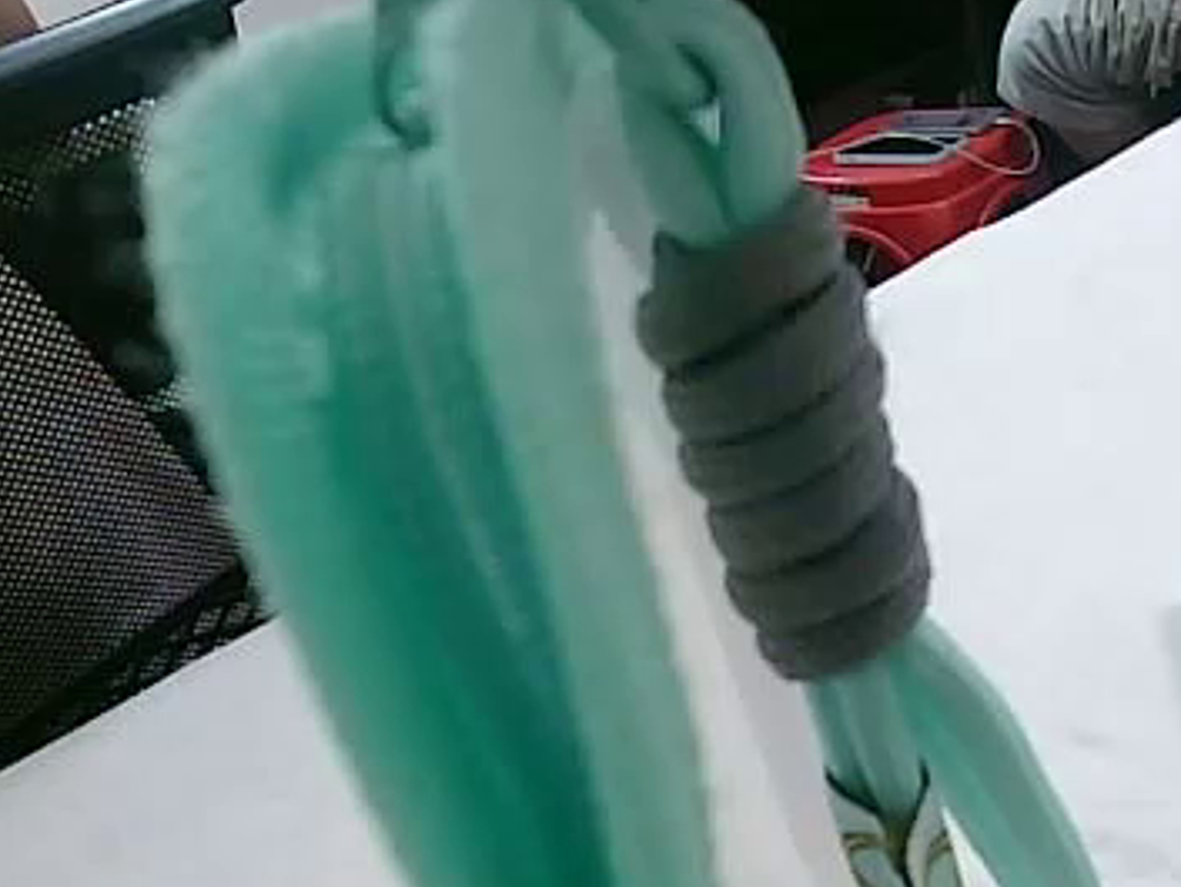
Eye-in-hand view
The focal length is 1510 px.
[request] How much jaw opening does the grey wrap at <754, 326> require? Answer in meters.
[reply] The breadth of the grey wrap at <754, 326> is about 0.016 m.
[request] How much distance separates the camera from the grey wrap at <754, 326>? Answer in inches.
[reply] Relative to the camera, the grey wrap at <754, 326> sits at a depth of 4.3 in.
